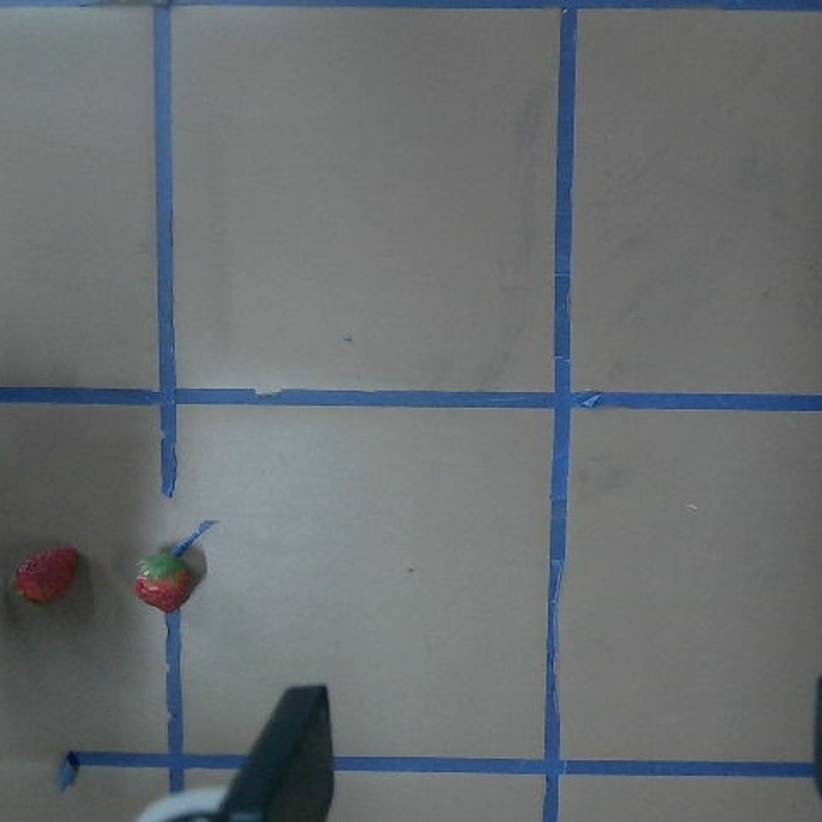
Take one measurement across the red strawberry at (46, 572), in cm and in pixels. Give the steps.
Physical span ≈ 3.0 cm
Edges: (46, 552), (46, 601)
Span in pixels = 601 − 552 = 49 px
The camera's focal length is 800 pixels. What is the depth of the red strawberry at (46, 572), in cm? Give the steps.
Distance = focal length × physical span ÷ span in pixels = 800 × 3.0 ÷ 49 = 49.0 cm
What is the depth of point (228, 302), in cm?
48.9
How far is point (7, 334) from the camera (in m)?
0.490
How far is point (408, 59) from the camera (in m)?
0.477
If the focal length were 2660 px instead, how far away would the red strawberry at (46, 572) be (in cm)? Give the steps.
Distance = focal length × physical span ÷ span in pixels = 2660 × 3.0 ÷ 49 = 162.9 cm
